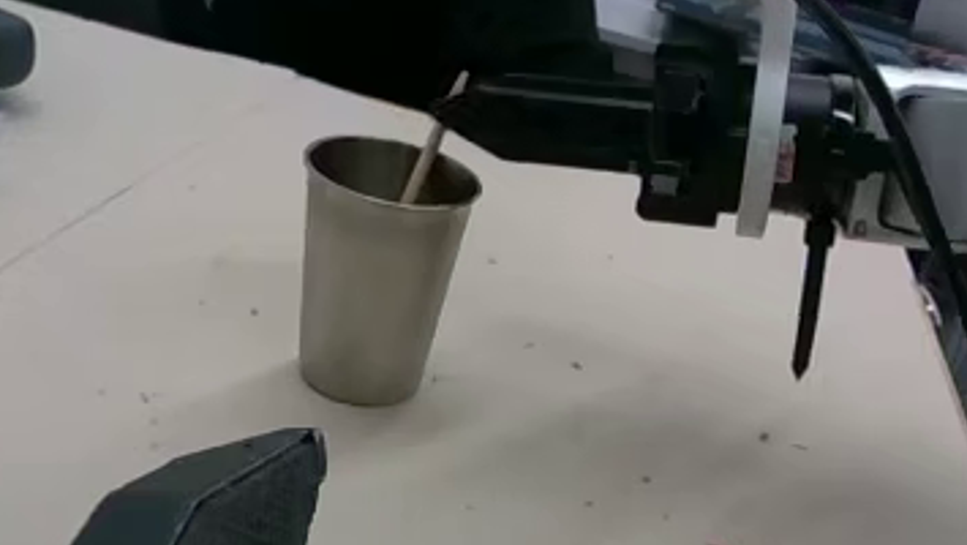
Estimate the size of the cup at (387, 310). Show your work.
Real span: about 10.0 cm
Edge pixels: (384, 405), (393, 144)
Span in pixels = sqrt((393 - 384)^2 + (405 - 144)^2) = 261 px
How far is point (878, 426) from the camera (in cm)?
44.8
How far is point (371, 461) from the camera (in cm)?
35.8
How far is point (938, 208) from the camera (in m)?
0.358
